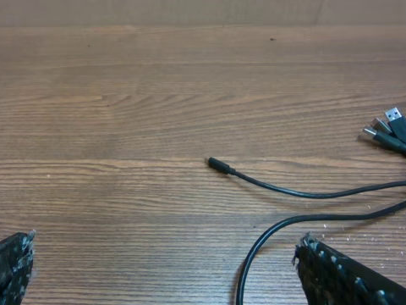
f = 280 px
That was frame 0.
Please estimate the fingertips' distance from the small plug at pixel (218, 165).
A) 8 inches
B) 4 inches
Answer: A)
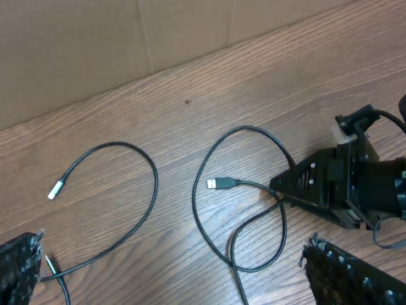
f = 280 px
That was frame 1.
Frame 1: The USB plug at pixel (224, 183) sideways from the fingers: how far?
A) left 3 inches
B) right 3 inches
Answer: B)
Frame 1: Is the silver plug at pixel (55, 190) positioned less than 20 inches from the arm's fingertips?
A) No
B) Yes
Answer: B)
